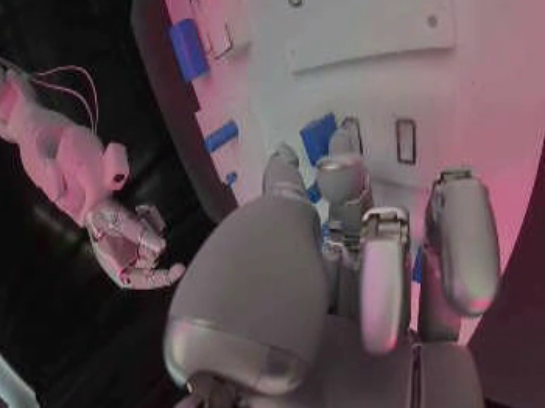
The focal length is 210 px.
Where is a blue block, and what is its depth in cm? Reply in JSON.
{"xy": [184, 35], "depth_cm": 18.9}
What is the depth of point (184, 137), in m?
0.442
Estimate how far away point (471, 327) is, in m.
0.146
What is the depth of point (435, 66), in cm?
8.9
